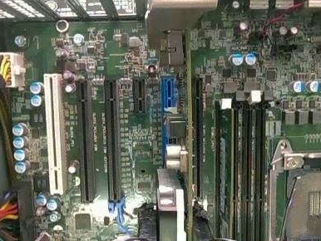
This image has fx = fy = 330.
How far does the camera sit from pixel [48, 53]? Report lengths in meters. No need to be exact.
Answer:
It's about 0.23m away.
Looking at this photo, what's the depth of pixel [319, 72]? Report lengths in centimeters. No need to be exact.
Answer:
Pixel [319, 72] sits about 25cm away.
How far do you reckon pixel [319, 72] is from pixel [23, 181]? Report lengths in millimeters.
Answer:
roughly 235mm
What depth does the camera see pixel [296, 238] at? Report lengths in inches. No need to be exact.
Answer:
10in or so.
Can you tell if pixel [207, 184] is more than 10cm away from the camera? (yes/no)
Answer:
Yes
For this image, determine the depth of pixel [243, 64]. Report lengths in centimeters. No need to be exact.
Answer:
It's roughly 24cm from the lens.
